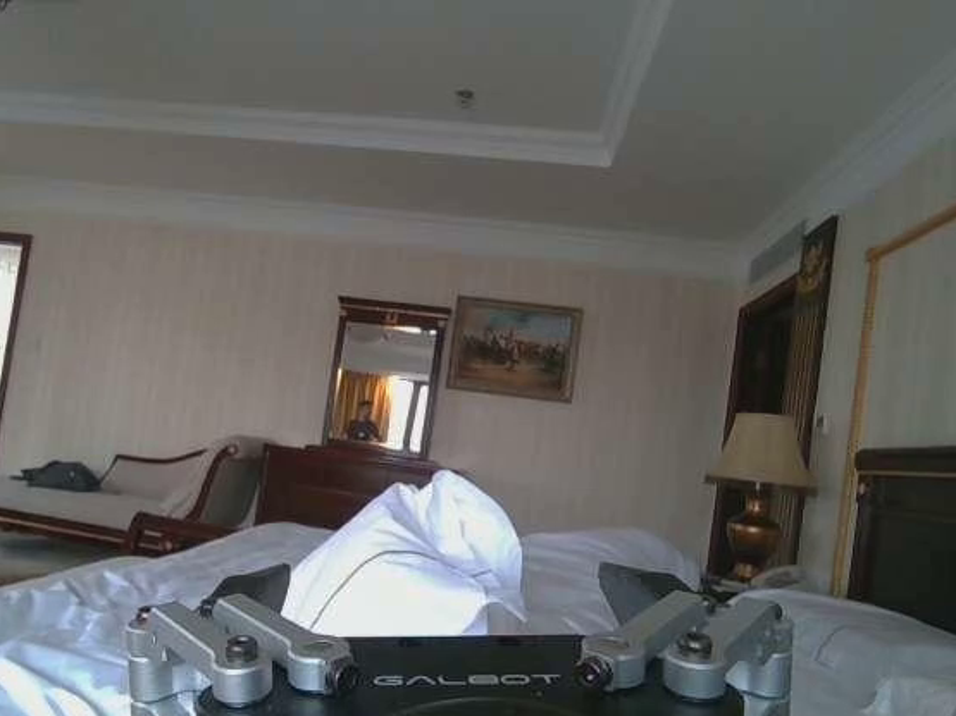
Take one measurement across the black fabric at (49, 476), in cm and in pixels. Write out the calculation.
Real span: about 45.4 cm
Edges: (19, 476), (93, 476)
Apparent span = 93 - 19 = 74 px
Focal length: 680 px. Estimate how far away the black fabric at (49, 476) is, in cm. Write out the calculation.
Distance from the camera = focal length * real span / apparent span = 680 * 45.4 / 74 = 417.2 cm
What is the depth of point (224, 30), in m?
2.764
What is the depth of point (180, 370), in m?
4.469
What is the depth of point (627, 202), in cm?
366.9
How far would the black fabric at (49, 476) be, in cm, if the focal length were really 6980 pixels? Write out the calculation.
Distance from the camera = focal length * real span / apparent span = 6980 * 45.4 / 74 = 4282.3 cm
